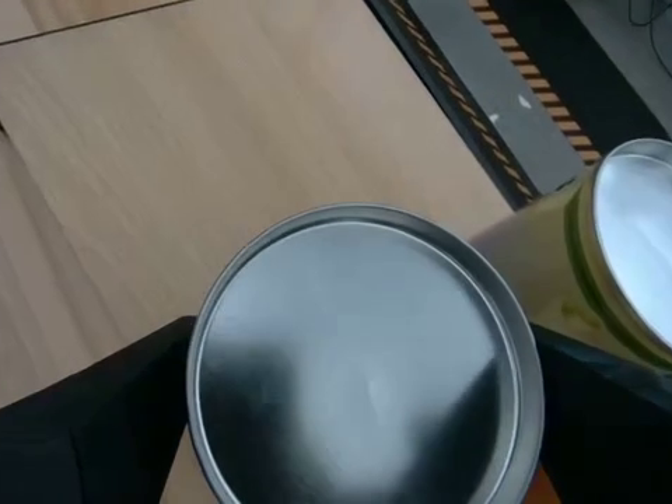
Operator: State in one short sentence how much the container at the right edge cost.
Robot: The photo can't show what that container cost.
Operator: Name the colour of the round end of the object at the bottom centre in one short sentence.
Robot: The round end is silvery grey.
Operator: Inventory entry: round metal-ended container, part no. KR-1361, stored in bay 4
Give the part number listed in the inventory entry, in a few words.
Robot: KR-1361
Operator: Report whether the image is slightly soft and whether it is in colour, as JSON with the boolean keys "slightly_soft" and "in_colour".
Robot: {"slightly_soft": true, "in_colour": true}
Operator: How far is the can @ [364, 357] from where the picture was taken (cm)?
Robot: around 9 centimeters
